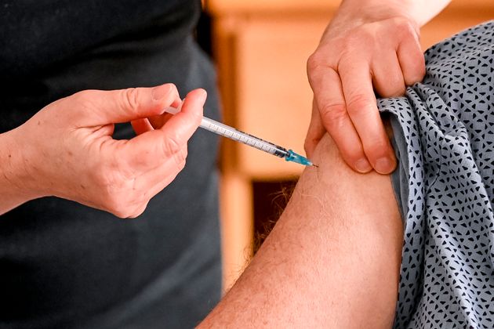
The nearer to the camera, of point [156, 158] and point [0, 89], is point [156, 158].
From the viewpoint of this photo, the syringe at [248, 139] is 70.0 centimetres away.
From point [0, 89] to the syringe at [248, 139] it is 20.8 centimetres.
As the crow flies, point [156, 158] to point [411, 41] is 19.8 centimetres.
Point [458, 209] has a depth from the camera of 62.4 centimetres.
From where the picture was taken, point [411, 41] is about 70.3 centimetres away.
